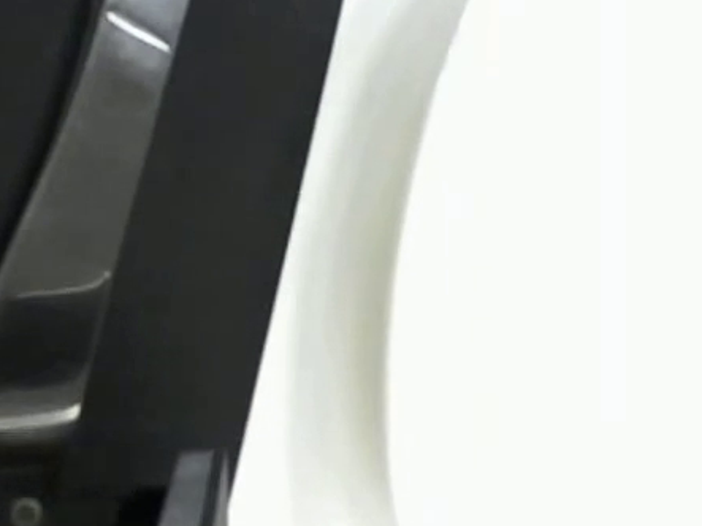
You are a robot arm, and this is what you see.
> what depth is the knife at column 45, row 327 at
~13.9 centimetres.
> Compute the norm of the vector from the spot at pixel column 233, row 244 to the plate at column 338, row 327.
~3.2 centimetres.
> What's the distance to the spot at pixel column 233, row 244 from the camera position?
~16.5 centimetres.
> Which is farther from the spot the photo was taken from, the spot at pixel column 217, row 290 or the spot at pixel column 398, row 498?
The spot at pixel column 398, row 498.
